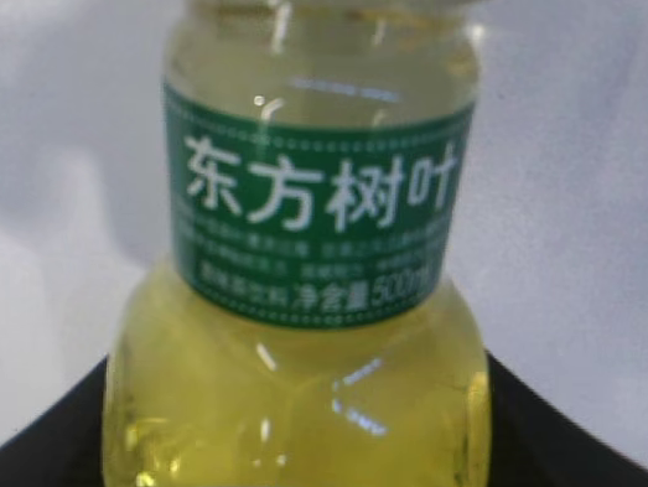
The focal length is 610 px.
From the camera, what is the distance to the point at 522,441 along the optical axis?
84mm

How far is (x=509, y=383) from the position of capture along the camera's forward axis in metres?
0.10

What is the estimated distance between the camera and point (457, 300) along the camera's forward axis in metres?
0.14

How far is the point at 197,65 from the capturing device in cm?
10.5

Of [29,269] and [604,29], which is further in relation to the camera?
[29,269]

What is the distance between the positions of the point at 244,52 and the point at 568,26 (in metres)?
0.06

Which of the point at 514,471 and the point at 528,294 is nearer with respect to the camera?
the point at 514,471

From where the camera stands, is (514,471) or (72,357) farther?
(72,357)

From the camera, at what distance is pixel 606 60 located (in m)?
0.11

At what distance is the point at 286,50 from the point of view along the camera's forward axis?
105 mm

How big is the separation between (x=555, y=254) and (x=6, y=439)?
0.479 feet

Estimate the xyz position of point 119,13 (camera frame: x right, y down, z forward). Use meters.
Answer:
(-0.035, -0.040, 0.103)

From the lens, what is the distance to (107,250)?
5.09 inches

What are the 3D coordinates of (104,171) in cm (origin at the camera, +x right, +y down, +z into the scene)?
(-4.4, -1.4, 11.9)

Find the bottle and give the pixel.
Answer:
(307, 329)

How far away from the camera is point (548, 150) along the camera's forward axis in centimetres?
12.1

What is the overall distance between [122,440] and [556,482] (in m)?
0.06

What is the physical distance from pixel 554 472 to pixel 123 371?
0.219 feet
